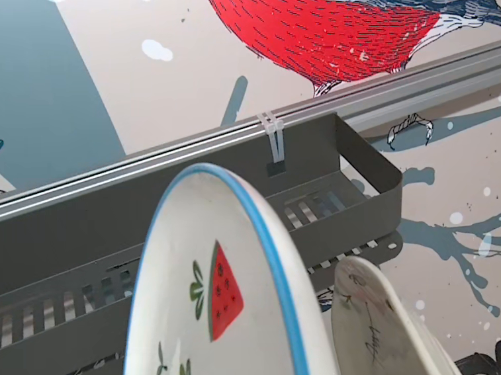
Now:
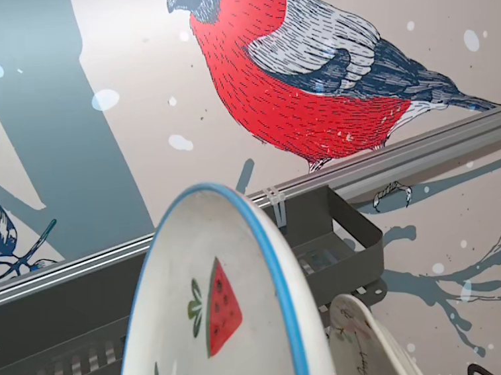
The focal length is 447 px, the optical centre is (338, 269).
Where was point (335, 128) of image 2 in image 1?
[347, 43]
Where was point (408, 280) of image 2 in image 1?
[422, 230]
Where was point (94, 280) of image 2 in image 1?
[53, 216]
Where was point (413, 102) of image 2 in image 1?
[443, 16]
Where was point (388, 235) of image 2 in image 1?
[404, 179]
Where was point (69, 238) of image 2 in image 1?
[21, 163]
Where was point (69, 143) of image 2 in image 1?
[14, 42]
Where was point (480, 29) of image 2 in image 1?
out of view
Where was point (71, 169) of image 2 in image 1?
[19, 77]
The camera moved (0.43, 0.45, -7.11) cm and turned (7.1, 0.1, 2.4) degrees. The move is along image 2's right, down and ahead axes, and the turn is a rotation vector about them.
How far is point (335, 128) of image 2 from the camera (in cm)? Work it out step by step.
Match in image 1: (347, 43)
Lens distortion: small, but non-square pixels can throw off triangulation
Depth ≈ 53.5 cm
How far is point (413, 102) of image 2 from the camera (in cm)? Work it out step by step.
Match in image 1: (443, 16)
Lens distortion: small, but non-square pixels can throw off triangulation
Depth ≈ 56.9 cm
